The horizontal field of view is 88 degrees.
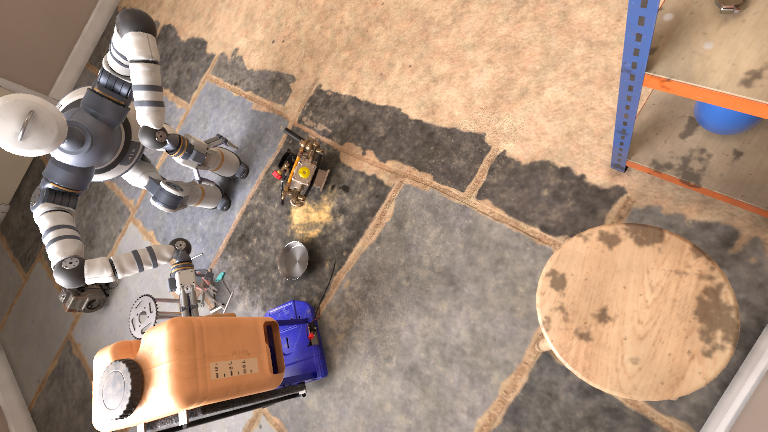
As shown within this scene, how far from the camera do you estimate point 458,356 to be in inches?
47.79

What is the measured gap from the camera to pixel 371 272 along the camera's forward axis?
4.642 ft

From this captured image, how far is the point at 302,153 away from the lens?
59.71 inches

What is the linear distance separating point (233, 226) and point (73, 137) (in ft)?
2.412

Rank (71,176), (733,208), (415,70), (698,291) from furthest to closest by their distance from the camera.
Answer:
(415,70)
(71,176)
(733,208)
(698,291)

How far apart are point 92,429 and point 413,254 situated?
183.3 cm

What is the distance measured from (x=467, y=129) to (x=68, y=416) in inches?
94.07

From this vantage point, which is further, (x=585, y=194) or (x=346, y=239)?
(x=346, y=239)

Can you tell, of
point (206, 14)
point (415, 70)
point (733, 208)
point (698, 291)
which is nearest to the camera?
point (698, 291)

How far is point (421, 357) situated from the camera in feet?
4.151

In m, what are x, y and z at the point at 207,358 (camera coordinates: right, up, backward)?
(-0.436, -0.352, -0.985)

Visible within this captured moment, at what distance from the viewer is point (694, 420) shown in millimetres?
936

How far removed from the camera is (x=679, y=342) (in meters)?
0.629

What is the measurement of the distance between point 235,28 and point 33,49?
1.581 m

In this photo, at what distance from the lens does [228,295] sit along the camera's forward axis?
1.705 m

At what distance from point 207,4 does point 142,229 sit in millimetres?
1323

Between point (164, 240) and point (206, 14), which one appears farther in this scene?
point (206, 14)

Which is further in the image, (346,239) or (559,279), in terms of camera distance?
(346,239)

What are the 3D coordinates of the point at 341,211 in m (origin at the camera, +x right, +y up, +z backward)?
(-0.163, 0.017, -1.534)

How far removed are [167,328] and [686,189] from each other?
135.6 centimetres

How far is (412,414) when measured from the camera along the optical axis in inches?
48.74

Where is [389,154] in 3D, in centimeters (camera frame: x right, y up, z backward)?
(2.1, 23.0, -149.2)

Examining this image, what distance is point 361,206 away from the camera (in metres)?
1.497
